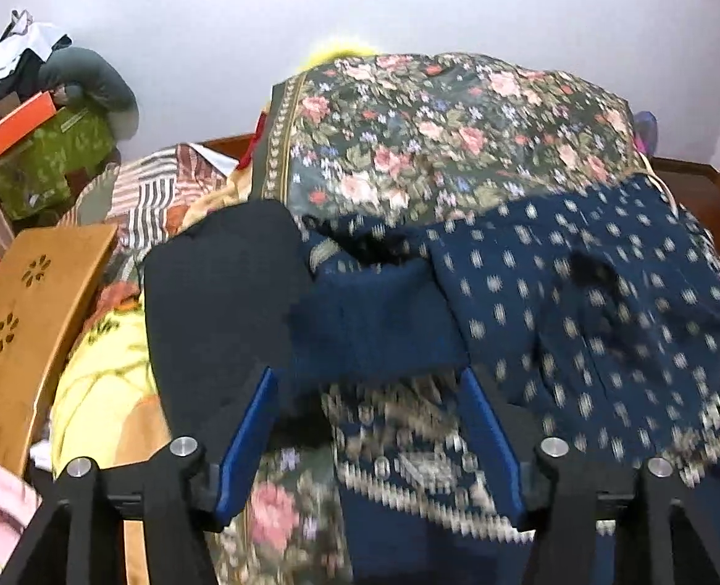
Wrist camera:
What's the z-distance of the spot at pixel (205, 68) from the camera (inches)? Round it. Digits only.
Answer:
46
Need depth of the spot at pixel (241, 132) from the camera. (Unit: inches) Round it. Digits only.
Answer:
55
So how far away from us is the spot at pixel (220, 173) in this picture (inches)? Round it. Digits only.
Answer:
32
